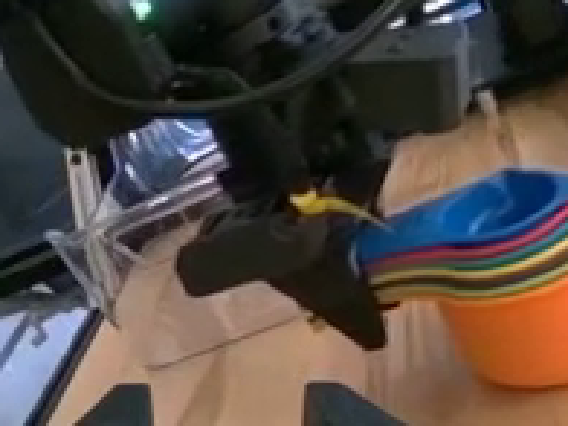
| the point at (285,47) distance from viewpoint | 0.381 m |
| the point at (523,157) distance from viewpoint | 0.633 m |
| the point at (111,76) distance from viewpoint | 0.327 m |
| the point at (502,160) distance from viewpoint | 0.642 m |
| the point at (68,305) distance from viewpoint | 0.812 m |
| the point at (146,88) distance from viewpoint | 0.330 m |
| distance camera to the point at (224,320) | 0.602 m |
